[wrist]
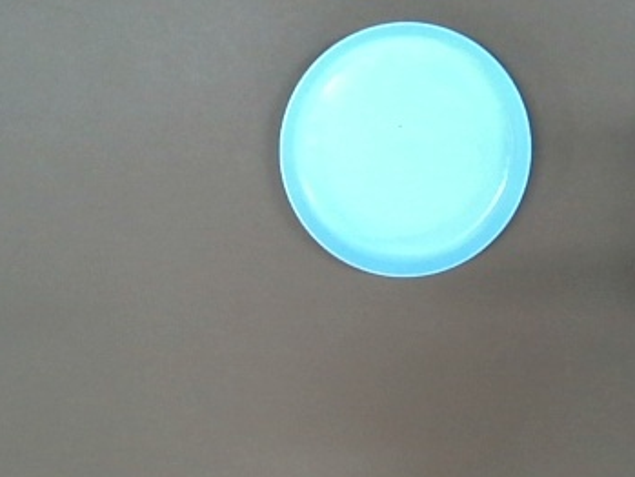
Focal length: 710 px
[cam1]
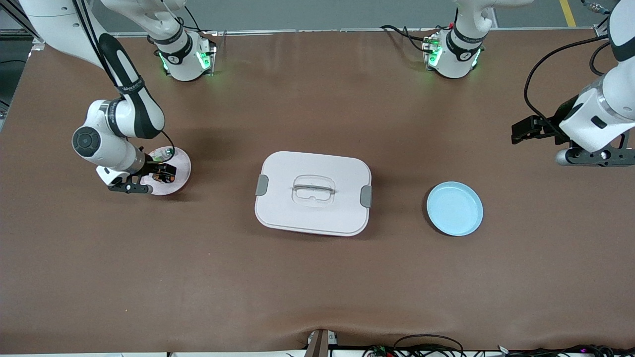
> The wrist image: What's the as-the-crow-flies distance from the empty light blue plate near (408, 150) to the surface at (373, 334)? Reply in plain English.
About 15.2 cm apart.
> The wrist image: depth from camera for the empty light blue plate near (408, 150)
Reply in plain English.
Approximately 53.7 cm.
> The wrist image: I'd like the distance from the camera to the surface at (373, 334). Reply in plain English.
Somewhere near 57.7 cm.
